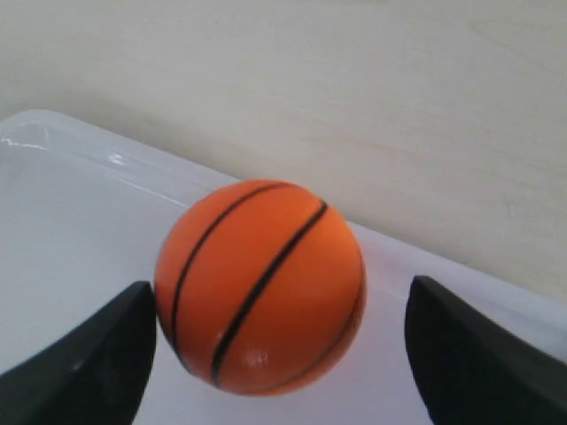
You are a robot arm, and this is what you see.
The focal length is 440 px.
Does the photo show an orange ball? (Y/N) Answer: Y
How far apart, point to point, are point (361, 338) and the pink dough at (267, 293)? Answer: not found
